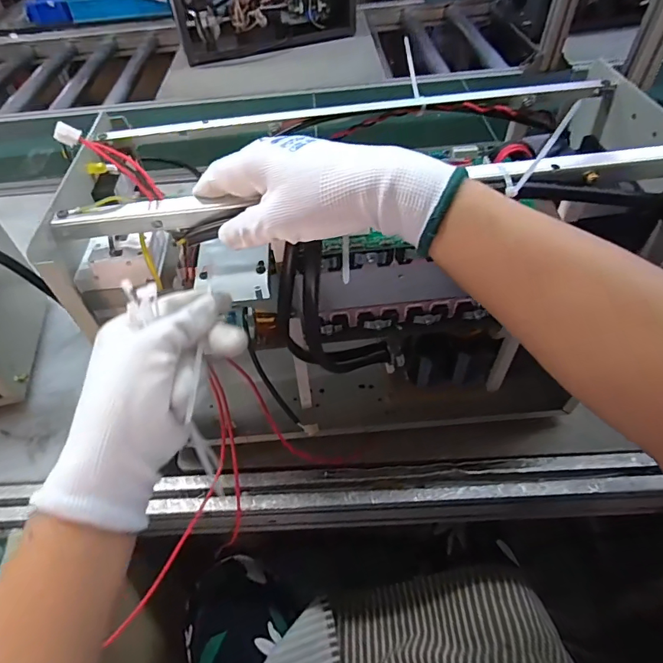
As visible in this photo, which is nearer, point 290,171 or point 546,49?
point 290,171

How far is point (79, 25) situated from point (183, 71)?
733mm

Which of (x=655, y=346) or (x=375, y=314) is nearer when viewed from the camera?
(x=655, y=346)

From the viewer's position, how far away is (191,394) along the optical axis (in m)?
0.259

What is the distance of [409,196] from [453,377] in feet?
1.067

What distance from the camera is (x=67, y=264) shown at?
32.1 centimetres

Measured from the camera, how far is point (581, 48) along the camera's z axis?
3.472 feet

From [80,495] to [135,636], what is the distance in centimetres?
46.7

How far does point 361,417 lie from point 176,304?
288 mm

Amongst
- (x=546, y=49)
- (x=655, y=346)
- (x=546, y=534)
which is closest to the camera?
(x=655, y=346)

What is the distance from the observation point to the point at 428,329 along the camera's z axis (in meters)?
0.478

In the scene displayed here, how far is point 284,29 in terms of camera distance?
131.7cm

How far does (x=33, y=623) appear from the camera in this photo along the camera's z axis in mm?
217

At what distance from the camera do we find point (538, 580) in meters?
1.201

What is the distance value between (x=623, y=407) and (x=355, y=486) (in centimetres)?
31.8

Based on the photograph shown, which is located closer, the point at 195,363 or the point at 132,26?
the point at 195,363

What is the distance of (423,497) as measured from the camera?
48.0 centimetres

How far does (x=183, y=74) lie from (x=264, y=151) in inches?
47.61

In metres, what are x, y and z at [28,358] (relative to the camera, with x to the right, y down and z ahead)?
(-0.391, 0.033, 0.560)

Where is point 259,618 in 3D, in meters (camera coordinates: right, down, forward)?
(-0.093, 0.361, 0.582)

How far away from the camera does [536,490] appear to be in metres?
0.479

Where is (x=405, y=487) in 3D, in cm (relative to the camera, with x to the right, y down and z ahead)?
(7.9, 16.6, 49.5)

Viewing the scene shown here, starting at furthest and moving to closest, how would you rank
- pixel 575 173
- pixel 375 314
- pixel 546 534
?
pixel 546 534
pixel 375 314
pixel 575 173
